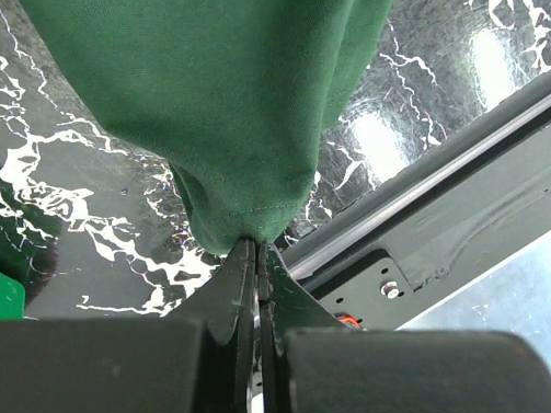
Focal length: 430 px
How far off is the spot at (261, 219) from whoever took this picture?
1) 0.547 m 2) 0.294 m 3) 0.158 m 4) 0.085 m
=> 3
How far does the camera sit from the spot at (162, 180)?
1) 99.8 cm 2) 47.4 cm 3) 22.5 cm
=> 3
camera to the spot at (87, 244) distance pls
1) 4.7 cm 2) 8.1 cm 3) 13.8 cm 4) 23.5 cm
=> 4
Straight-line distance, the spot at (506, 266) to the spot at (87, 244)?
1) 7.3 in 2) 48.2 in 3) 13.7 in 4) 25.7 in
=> 3
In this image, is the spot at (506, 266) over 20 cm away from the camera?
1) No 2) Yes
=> 2
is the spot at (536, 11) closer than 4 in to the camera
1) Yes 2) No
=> 2
